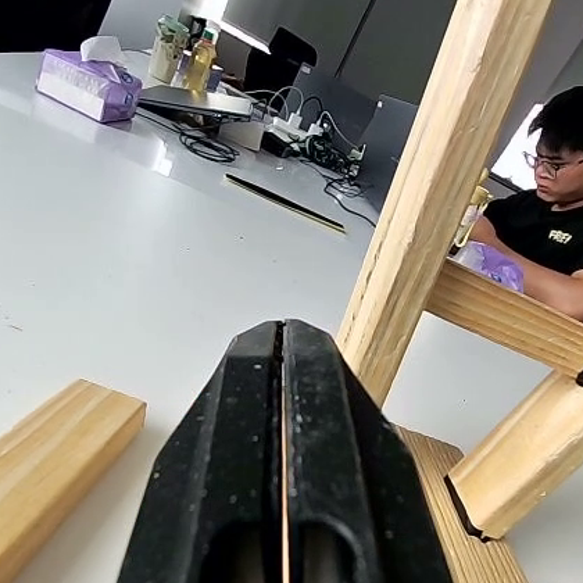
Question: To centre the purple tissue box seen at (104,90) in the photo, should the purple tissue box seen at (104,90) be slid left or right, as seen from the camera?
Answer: right

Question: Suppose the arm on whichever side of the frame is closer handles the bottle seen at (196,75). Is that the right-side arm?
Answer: no

